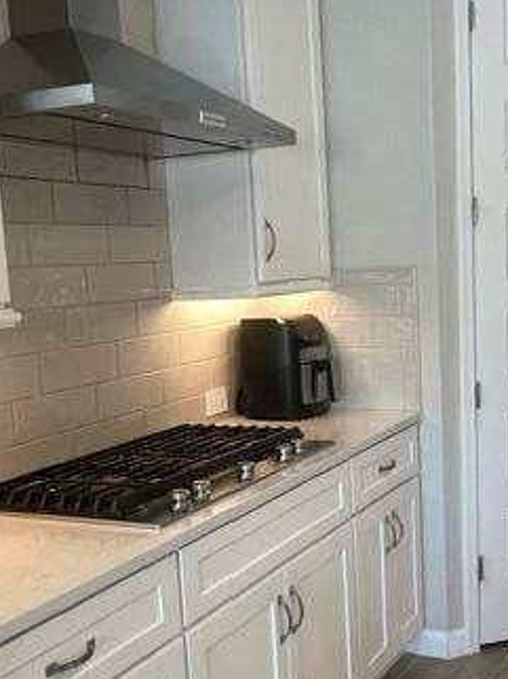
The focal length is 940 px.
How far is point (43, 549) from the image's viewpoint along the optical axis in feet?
6.15

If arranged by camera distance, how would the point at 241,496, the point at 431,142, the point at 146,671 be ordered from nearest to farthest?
the point at 146,671
the point at 241,496
the point at 431,142

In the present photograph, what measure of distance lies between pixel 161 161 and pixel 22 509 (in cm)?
129

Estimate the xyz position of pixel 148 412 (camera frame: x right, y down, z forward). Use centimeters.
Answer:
(-32, 23, 292)

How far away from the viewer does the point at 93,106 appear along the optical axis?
6.79 ft

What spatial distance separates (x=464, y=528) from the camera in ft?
10.9

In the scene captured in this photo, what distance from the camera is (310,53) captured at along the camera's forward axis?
322 centimetres

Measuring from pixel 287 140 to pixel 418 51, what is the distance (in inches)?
28.0

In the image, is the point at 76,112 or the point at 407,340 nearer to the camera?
the point at 76,112

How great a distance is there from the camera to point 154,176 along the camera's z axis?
9.82ft

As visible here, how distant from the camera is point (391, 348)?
333 centimetres

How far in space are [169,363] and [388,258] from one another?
0.87 metres

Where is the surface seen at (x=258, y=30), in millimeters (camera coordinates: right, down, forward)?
(17, -915, 2908)

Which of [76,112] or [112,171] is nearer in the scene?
[76,112]

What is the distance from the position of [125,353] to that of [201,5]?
3.46 ft

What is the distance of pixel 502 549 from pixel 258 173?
5.28ft

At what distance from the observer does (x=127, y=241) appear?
112 inches

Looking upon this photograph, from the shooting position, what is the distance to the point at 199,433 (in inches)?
111

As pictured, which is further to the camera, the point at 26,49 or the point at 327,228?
the point at 327,228

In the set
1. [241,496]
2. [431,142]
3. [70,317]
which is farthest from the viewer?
[431,142]

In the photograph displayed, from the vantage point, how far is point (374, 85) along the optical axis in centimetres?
328

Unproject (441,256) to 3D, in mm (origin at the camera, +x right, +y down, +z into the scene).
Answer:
(643, -283, 3231)

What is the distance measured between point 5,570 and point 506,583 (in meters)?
2.18
